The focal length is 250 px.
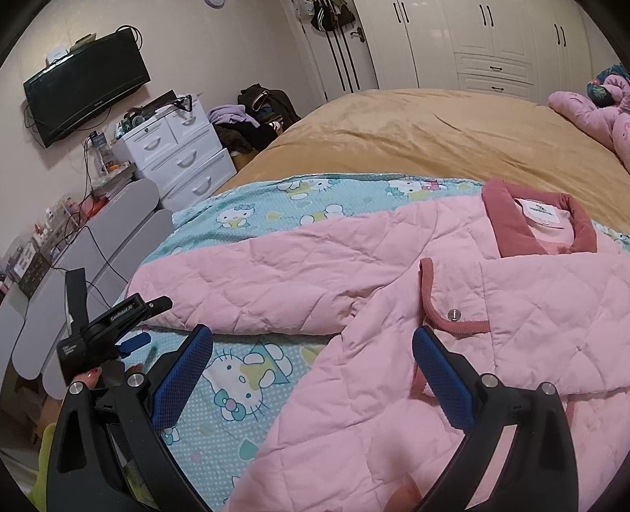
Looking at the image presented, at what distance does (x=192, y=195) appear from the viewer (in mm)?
1275

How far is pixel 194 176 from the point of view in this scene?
1264 millimetres

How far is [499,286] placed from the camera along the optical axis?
0.210 m

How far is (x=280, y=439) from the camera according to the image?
0.176 m

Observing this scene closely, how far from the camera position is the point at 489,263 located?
0.233 metres

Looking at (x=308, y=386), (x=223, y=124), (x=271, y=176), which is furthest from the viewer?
(x=223, y=124)

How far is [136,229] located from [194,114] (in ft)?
2.480

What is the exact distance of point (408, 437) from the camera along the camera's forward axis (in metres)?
0.158

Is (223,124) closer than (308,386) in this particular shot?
No

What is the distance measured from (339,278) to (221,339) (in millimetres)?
183

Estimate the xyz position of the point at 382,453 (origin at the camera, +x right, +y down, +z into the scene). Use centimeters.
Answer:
(5.8, 16.7, 15.3)

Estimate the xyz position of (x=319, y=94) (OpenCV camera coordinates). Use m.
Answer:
(0.064, -2.190, 2.816)

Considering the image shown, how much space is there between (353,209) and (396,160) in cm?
21.1

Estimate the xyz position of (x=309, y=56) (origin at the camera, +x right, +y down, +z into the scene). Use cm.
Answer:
(-6.0, -257.7, 239.8)

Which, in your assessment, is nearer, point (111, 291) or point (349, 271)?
point (349, 271)

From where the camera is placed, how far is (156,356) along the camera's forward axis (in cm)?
31.0

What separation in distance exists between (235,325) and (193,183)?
1257 mm

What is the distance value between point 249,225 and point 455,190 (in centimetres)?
41.2

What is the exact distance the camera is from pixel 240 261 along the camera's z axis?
1.243 feet

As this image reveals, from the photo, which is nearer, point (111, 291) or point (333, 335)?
point (333, 335)

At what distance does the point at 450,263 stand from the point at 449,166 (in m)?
0.315

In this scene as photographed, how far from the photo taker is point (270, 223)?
47.4 cm

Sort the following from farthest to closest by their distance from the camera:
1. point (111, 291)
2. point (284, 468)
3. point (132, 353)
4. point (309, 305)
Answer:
1. point (111, 291)
2. point (132, 353)
3. point (309, 305)
4. point (284, 468)
